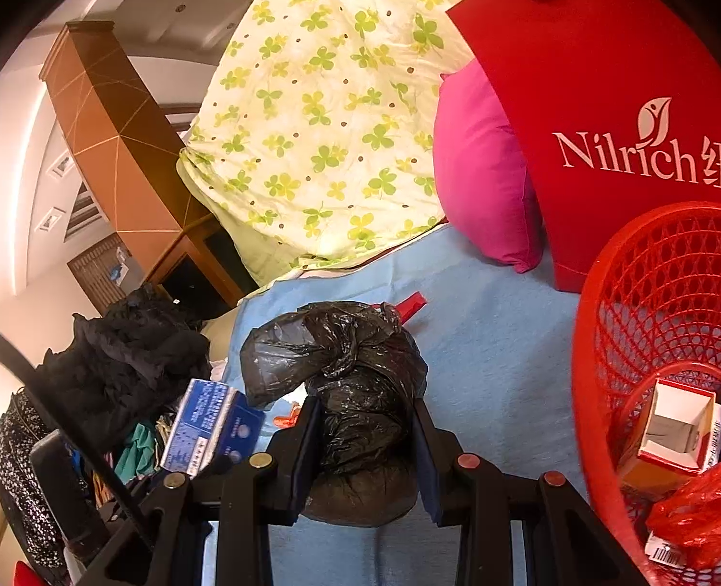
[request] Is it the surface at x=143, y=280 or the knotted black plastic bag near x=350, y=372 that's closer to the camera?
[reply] The knotted black plastic bag near x=350, y=372, it seems.
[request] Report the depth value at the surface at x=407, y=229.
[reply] The surface at x=407, y=229 sits about 855 mm away.
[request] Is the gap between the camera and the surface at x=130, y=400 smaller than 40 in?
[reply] Yes
